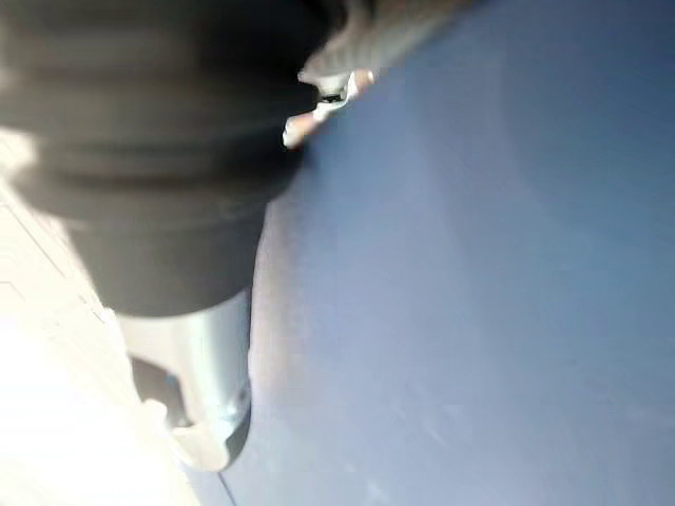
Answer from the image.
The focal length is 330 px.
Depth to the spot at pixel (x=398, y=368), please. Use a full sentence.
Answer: The distance between the lens and the spot at pixel (x=398, y=368) is 94 mm.
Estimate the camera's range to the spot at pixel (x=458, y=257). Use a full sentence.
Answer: The distance between the camera and the spot at pixel (x=458, y=257) comes out to 66 mm.
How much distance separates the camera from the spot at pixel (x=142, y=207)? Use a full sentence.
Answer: The spot at pixel (x=142, y=207) appears at a camera distance of 60 mm.
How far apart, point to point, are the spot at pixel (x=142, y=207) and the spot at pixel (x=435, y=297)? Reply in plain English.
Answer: Straight-line distance, the spot at pixel (x=142, y=207) to the spot at pixel (x=435, y=297): 67 mm.
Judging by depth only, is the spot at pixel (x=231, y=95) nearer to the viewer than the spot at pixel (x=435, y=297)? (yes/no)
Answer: yes
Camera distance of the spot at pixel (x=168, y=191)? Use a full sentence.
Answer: Along the camera's viewing axis, the spot at pixel (x=168, y=191) is 61 mm out.
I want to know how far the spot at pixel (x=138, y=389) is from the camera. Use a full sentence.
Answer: From where the picture was taken, the spot at pixel (x=138, y=389) is about 90 mm away.
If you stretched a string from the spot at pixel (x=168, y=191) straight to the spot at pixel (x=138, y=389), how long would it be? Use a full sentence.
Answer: The estimated distance from the spot at pixel (x=138, y=389) to the spot at pixel (x=168, y=191) is 59 mm.
